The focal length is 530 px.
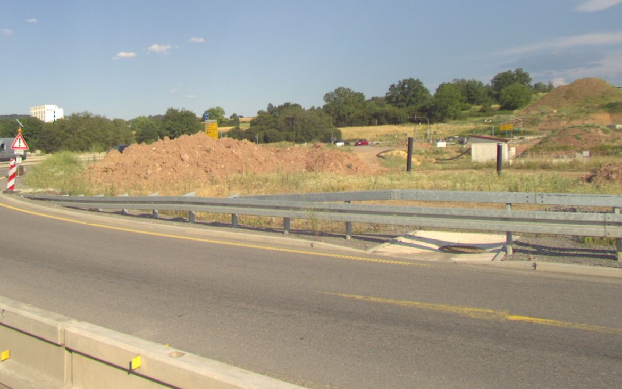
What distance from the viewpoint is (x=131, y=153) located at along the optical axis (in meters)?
36.1

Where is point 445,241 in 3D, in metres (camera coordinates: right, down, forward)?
(2.36, 0.80, 10.08)

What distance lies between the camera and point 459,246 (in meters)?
9.84

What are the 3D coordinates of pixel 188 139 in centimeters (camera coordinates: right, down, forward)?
(-992, -430, 4184)

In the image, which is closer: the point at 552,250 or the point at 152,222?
the point at 552,250

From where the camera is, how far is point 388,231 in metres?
11.8

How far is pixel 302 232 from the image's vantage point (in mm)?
10566

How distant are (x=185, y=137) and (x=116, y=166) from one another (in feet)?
35.1

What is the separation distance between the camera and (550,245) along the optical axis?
9.45 metres

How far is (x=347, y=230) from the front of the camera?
37.5ft

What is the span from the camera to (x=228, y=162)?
108 feet

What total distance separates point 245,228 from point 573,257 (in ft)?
19.6

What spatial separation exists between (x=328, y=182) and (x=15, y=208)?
14535mm

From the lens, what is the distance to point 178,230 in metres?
10.7

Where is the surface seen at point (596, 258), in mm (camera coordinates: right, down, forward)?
(3858, 817, 7998)

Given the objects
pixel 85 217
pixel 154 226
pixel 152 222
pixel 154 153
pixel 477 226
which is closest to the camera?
pixel 477 226

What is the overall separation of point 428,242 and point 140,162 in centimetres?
2311

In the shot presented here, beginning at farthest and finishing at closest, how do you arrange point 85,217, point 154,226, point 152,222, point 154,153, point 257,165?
point 257,165 → point 154,153 → point 85,217 → point 152,222 → point 154,226

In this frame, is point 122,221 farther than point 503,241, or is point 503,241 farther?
point 122,221

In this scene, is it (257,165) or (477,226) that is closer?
(477,226)

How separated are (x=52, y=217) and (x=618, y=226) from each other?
39.9ft

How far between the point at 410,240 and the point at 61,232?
7023mm

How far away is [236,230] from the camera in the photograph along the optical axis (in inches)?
423
